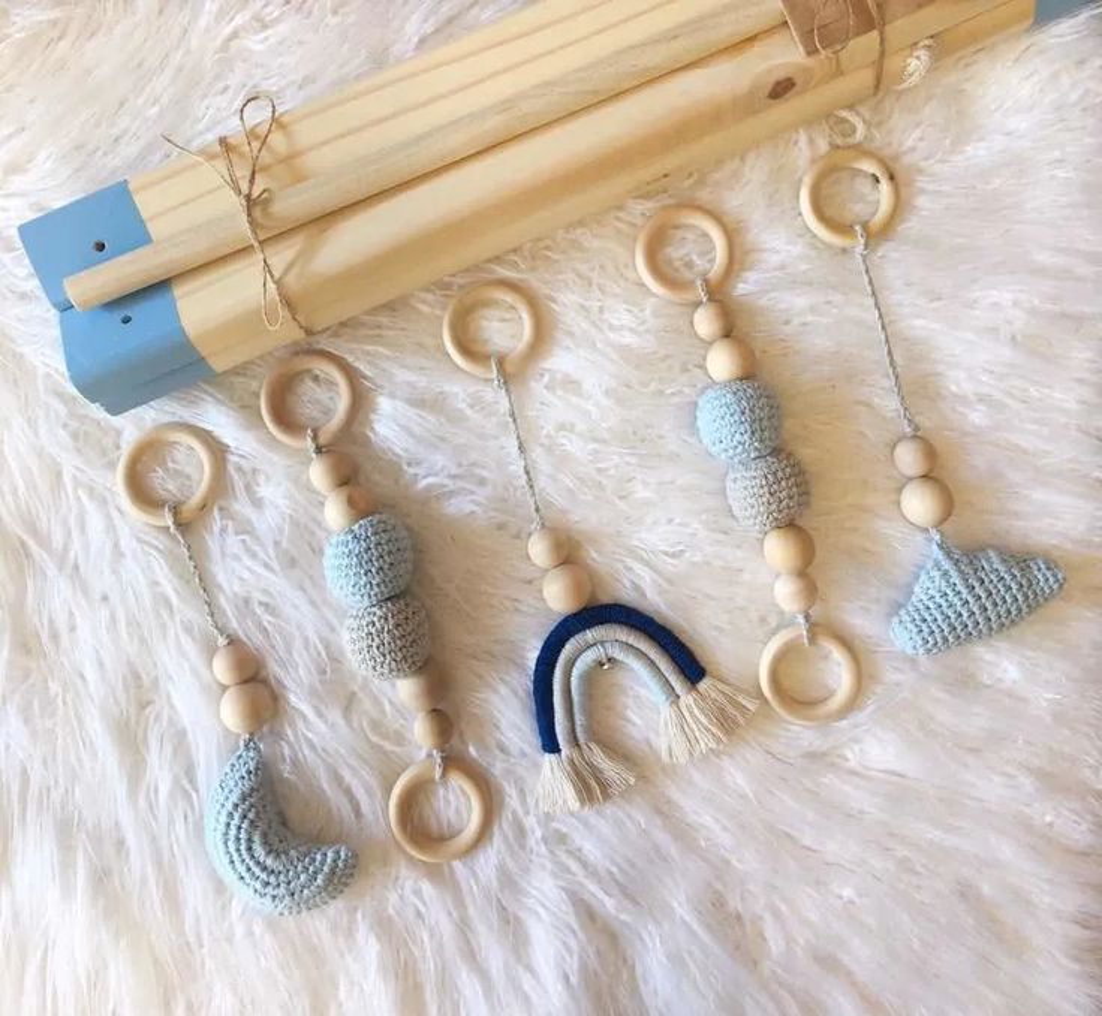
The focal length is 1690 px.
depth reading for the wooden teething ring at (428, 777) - 917 millimeters
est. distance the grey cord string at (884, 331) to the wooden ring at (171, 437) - 391 millimeters
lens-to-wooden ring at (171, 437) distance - 921 millimeters
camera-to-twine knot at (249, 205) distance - 875 millimeters
